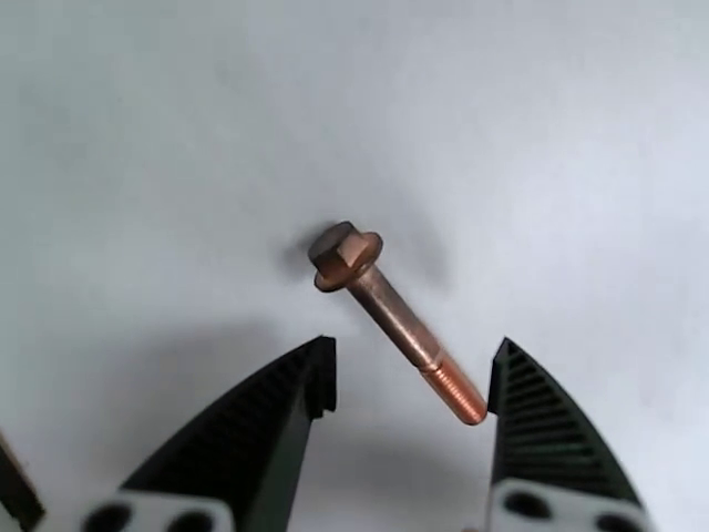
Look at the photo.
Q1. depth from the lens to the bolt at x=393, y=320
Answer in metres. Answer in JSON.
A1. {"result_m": 0.136}

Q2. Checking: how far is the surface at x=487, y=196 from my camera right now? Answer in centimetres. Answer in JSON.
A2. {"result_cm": 13.4}

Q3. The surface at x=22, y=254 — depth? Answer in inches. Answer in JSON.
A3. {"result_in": 5.5}

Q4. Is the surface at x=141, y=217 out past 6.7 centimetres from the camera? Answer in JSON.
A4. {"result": true}

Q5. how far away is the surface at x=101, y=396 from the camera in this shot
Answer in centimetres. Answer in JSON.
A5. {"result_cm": 15.7}

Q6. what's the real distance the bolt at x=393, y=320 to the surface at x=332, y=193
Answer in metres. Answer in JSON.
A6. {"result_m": 0.038}

